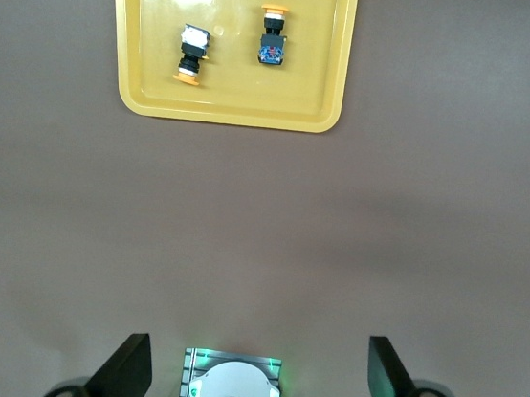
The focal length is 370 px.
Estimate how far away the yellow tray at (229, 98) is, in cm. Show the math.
True size ≈ 33.9 cm
Edge pixels: (118, 55), (349, 55)
Size in the image = 349 − 118 = 231 px
Depth = focal length × true size ÷ size in the image = 370 × 33.9 ÷ 231 = 54.3 cm
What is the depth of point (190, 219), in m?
0.650
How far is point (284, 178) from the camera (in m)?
0.633
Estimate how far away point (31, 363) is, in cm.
73.6
